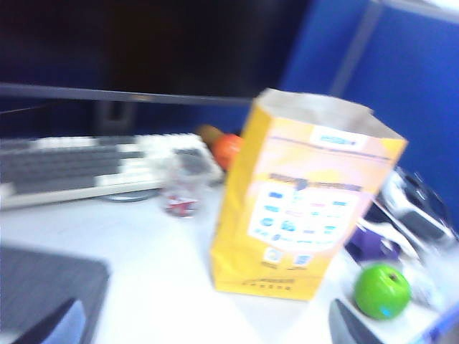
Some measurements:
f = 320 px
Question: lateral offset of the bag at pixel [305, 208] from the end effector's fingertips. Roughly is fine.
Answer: 87 mm right

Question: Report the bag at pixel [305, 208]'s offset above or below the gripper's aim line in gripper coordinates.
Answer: 139 mm down

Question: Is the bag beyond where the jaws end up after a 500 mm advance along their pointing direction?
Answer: nope

